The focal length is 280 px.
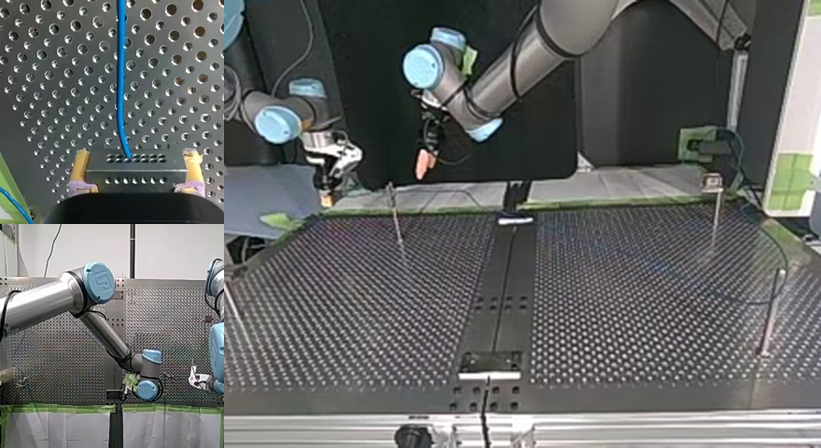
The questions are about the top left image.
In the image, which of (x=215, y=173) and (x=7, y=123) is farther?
(x=7, y=123)

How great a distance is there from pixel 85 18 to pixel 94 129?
0.364 feet

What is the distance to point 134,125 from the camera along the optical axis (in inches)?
11.08

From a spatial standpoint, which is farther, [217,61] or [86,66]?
[86,66]

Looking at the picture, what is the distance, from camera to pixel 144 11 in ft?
0.74

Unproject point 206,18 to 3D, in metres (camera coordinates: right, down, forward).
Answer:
(0.073, -0.073, 0.215)

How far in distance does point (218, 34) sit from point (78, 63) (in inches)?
4.79

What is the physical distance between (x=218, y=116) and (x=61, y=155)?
177 mm

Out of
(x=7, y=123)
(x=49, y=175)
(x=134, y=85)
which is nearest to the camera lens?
(x=134, y=85)

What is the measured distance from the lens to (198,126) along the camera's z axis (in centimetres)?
26.7

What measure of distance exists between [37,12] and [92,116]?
107 millimetres

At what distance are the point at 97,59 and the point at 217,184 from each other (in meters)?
0.18

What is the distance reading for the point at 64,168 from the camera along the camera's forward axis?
33.3cm

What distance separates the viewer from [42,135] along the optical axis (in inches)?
12.38

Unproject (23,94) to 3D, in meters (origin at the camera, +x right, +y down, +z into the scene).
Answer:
(-0.088, -0.017, 0.291)

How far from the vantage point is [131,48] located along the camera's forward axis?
24.1cm

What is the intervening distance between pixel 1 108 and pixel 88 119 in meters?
0.09

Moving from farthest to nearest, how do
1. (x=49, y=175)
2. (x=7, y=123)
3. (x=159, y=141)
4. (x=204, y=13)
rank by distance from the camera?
1. (x=49, y=175)
2. (x=7, y=123)
3. (x=159, y=141)
4. (x=204, y=13)

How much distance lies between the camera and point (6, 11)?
0.25 metres

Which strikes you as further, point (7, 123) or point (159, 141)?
point (7, 123)

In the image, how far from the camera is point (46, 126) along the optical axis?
0.31 m

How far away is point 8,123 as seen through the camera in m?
0.32

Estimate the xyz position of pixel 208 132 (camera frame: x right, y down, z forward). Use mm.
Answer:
(94, 19, 267)
